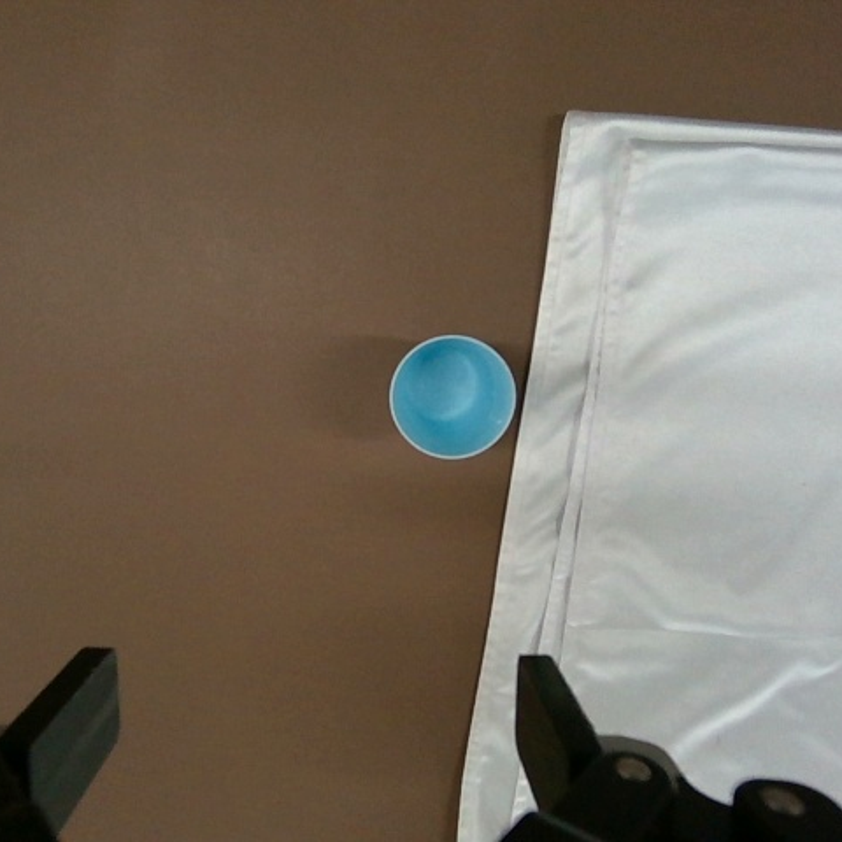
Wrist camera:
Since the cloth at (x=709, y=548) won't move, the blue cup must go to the right in the image to meet it.
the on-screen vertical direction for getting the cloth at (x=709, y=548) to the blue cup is up
